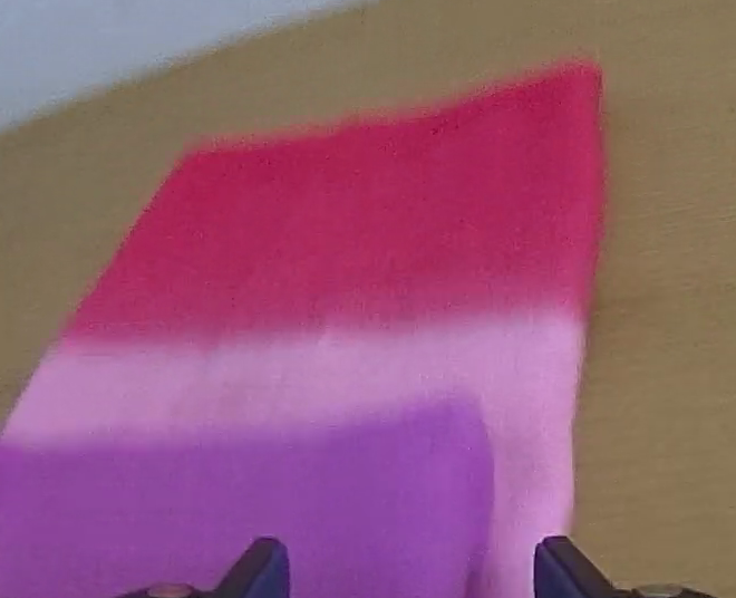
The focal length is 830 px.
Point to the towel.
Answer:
(351, 337)

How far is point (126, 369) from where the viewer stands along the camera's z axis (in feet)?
1.079

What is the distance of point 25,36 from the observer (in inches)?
28.81

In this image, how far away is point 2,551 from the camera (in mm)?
261

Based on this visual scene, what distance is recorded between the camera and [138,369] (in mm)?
325
